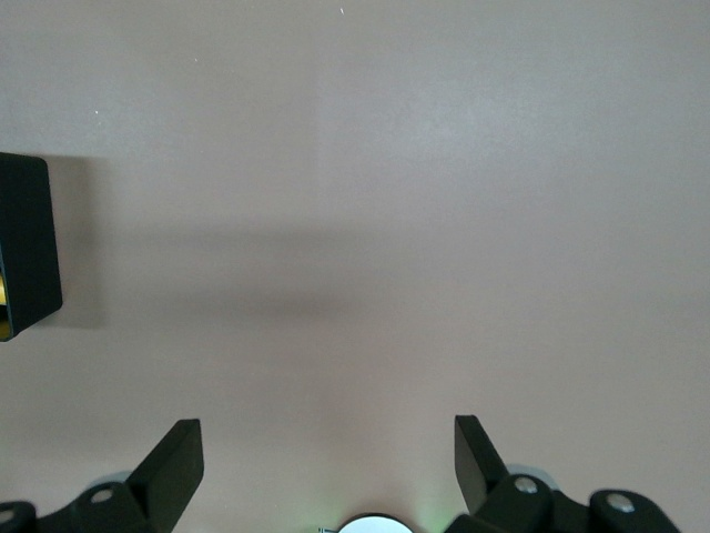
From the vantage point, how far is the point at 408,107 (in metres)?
0.55

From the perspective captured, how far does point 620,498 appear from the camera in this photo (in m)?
0.10

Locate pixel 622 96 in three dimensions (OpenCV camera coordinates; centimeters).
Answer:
(33.0, -21.4, 52.8)

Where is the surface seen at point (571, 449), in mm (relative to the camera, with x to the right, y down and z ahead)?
(325, 275, 647)

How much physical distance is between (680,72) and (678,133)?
0.07 m

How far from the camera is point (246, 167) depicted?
0.58 m

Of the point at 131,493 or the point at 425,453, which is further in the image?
the point at 425,453

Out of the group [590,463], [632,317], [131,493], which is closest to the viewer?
[131,493]

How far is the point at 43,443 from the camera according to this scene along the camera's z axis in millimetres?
706

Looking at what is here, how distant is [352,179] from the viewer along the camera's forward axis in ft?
1.88

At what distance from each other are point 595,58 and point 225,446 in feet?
2.49

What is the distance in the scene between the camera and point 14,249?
53.8 centimetres

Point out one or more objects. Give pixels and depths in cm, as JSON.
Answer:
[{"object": "box", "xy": [24, 243], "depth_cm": 55.6}]

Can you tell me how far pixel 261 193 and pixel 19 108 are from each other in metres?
0.35

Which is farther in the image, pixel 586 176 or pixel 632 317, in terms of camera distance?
pixel 632 317

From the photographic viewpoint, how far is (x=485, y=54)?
0.53m

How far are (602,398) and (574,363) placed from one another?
72 mm

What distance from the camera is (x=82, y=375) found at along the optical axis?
67.1 centimetres
